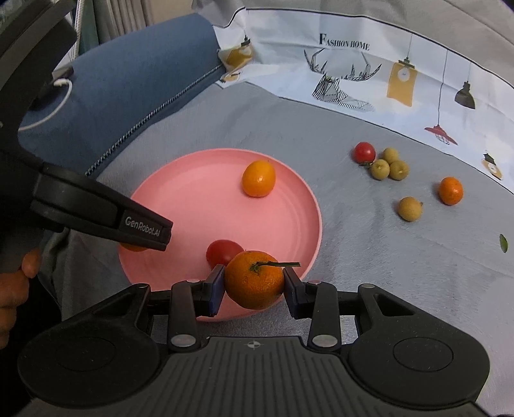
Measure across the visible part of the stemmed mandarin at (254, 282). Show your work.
Actual size ≈ 3.3 cm
Edges: (254, 251), (254, 310)
Size in pixels = 310 - 251 = 59 px
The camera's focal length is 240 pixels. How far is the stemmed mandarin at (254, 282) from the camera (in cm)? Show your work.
Depth = focal length × actual size / size in pixels = 240 × 3.3 / 59 = 13.4 cm
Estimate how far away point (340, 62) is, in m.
0.423
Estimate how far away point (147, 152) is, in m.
0.295
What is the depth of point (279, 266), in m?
0.131
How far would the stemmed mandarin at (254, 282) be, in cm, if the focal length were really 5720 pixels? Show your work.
Depth = focal length × actual size / size in pixels = 5720 × 3.3 / 59 = 319.9 cm
